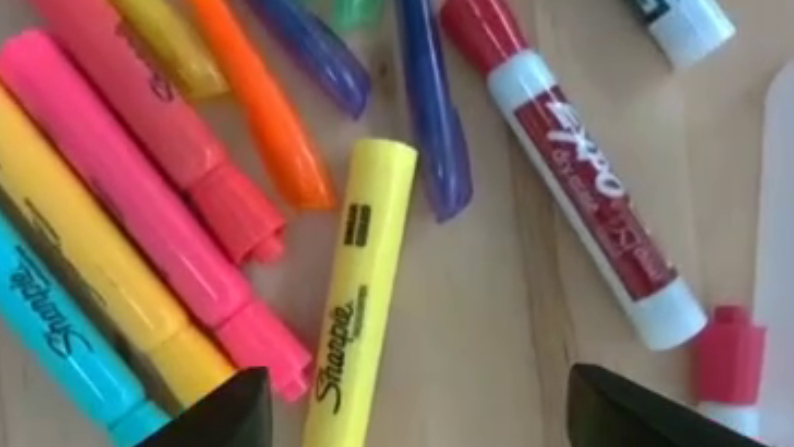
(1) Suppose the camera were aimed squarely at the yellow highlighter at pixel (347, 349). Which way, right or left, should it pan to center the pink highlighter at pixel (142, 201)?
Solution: left
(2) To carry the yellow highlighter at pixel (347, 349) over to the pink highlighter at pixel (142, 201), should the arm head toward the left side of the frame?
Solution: yes
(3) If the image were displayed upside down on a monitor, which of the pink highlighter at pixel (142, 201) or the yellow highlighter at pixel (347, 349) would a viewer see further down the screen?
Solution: the pink highlighter
